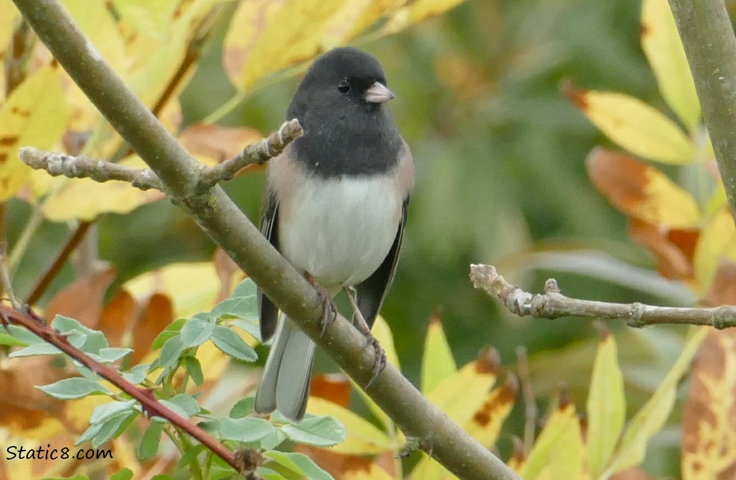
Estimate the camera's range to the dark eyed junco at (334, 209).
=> About 533 mm from the camera.
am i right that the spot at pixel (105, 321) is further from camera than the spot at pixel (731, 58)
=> yes
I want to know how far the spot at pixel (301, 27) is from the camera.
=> I'd estimate 459 mm.
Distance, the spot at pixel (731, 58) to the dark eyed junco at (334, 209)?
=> It comes to 173 mm.
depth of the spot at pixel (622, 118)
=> About 496 mm.
